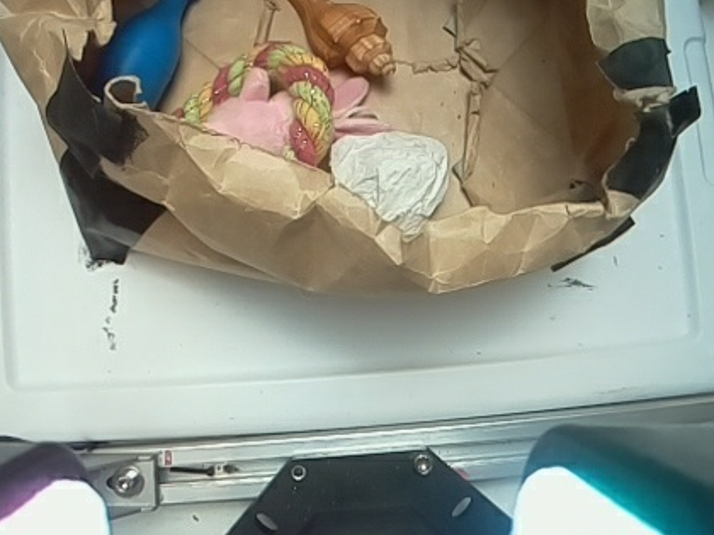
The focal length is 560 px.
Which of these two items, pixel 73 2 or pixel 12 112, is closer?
pixel 73 2

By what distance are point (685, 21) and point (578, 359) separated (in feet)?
0.67

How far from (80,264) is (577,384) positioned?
280 mm

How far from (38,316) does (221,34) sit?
0.599ft

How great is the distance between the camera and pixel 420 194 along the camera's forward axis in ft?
0.85

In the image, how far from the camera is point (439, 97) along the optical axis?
11.84 inches

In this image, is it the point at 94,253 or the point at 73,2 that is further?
the point at 94,253

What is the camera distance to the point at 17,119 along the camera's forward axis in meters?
0.29

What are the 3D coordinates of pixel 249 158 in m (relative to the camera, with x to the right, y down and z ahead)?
(-0.037, -0.038, 0.195)

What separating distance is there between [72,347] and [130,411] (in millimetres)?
48

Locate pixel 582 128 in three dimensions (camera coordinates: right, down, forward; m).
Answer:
(0.115, -0.071, 0.296)

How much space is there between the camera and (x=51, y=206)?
293 mm

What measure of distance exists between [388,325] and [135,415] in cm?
14.6

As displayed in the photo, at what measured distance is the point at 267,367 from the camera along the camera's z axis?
0.30 m

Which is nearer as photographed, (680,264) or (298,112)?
(298,112)

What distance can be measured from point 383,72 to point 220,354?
169 mm

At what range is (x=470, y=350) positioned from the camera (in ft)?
1.02

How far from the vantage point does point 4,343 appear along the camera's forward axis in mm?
284

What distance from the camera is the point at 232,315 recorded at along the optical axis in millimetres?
299

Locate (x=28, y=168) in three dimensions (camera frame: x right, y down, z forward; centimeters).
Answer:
(-18.3, -5.6, 29.2)

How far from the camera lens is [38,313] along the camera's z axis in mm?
289
